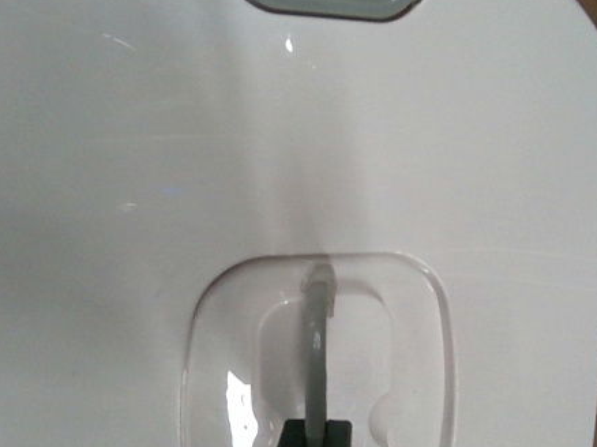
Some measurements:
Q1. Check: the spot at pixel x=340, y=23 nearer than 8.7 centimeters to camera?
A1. No.

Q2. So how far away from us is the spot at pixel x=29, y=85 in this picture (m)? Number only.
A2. 0.156

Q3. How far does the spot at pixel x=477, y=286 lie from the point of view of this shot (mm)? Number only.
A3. 180

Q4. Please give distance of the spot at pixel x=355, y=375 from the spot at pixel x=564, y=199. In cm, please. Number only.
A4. 9.6

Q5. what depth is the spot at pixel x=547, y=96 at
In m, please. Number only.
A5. 0.173

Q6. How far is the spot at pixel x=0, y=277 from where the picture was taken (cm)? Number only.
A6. 16.2

